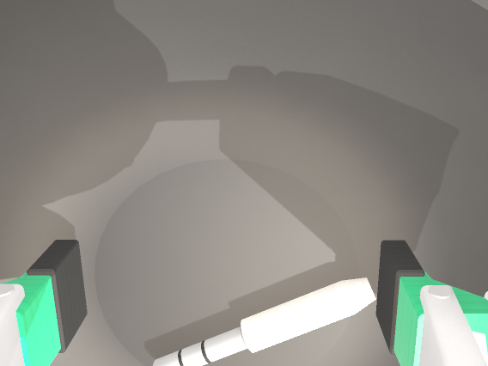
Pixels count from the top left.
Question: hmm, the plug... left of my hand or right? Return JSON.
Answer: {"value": "right"}

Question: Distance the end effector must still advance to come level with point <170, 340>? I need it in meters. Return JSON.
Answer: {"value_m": 0.005}

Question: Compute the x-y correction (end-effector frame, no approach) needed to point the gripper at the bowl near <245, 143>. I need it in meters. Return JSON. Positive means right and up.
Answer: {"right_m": 0.004, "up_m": 0.037}

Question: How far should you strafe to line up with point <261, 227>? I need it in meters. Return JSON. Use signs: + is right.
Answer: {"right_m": 0.009}

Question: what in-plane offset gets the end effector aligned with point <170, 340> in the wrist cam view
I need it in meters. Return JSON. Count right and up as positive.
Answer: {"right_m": -0.019, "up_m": -0.024}

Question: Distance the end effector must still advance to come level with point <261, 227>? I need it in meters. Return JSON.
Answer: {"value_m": 0.005}

